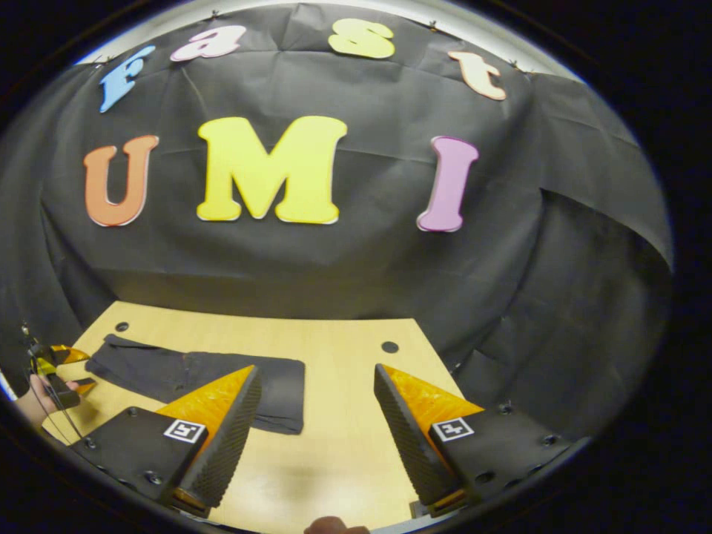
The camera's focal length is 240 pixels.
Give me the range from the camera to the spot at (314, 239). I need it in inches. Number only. 23.0
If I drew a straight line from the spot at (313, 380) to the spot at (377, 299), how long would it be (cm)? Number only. 34.3
